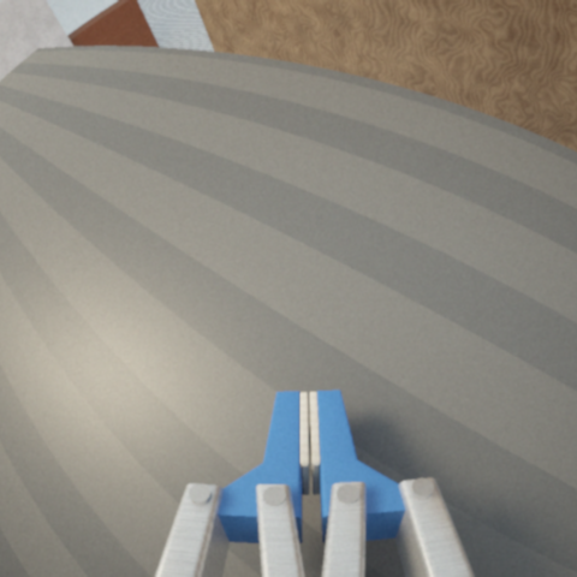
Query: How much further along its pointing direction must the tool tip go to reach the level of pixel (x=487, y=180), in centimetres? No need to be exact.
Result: That'd be 7 centimetres.
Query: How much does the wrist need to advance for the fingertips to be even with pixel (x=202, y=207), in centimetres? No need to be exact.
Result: Something like 8 centimetres.
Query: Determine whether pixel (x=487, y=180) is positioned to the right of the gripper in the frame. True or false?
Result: true
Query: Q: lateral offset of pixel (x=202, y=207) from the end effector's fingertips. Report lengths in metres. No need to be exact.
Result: Close to 0.04 metres left.
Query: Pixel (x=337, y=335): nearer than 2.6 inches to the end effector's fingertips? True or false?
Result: true
